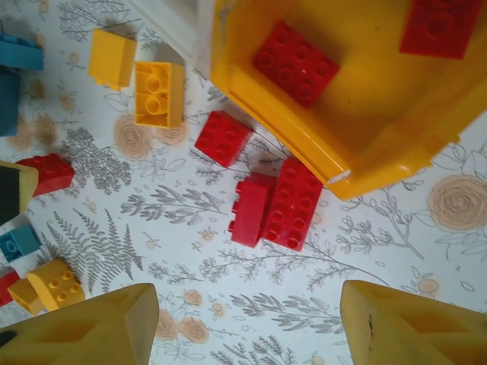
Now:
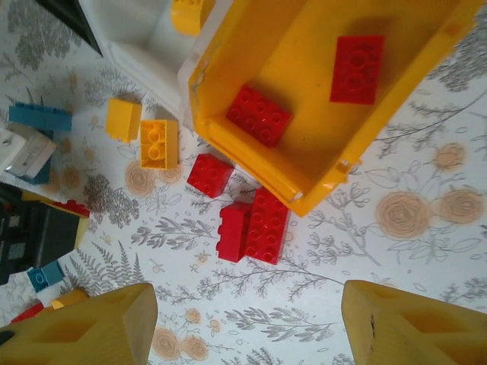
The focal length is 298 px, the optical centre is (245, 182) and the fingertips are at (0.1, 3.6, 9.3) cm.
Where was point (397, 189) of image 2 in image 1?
[461, 172]
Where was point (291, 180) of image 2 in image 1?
[338, 156]
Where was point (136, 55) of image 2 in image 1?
out of view
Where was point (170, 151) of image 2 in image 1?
[174, 105]
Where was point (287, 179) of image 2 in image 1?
[333, 152]
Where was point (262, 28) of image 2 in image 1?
out of view
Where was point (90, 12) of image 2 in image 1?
out of view
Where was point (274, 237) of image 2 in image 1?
[303, 220]
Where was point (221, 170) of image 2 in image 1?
[240, 134]
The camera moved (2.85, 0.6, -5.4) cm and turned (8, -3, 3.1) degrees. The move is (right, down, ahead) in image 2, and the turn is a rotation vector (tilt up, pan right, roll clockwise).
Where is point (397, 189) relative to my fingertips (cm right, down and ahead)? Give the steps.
Match in image 1: (461, 172)
Lens distortion: small
With the camera's turn undone = (461, 172) rotated by (-8, 3, -3.1) degrees = (487, 202)
Parallax in x = 487 - 397 = 90 px
Pixels from centre = 487 - 245 = 242 px
Depth = (focal length * move right - pixels from centre * move ahead) / parallax = (298 * 2.85 - 242 * (-5.4)) / 90 = (849.3 - (-1306.8)) / 90 = 2156.1 / 90 = 24.0 cm
Right of the camera = (x - centre x) * depth / focal length = (397 - 245) * 24.0 / 298 = 12.2 cm
Down from the camera = (y - centre y) * depth / focal length = (189 - 182) * 24.0 / 298 = 0.6 cm
Offset = (right, down, depth) - fingertips = (12.2, 0.6, 24.0) - (0.1, 3.6, 9.3) = (12.1, -3.0, 14.7) cm
Between the fingers? no
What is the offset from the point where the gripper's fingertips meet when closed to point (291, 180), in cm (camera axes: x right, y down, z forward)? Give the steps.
Match in image 1: (338, 156)
Lens distortion: small
With the camera's turn undone = (338, 156) rotated by (-8, 3, -3.1) degrees = (355, 192)
Parallax in x = 355 - 291 = 64 px
Pixels from centre = 355 - 245 = 110 px
Depth = (focal length * move right - pixels from centre * move ahead) / parallax = (298 * 2.85 - 110 * (-5.4)) / 64 = (849.3 - (-594)) / 64 = 1443.3 / 64 = 22.6 cm
Right of the camera = (x - centre x) * depth / focal length = (291 - 245) * 22.6 / 298 = 3.5 cm
Down from the camera = (y - centre y) * depth / focal length = (180 - 182) * 22.6 / 298 = -0.2 cm
Offset = (right, down, depth) - fingertips = (3.5, -0.2, 22.6) - (0.1, 3.6, 9.3) = (3.4, -3.8, 13.3) cm
Between the fingers? no
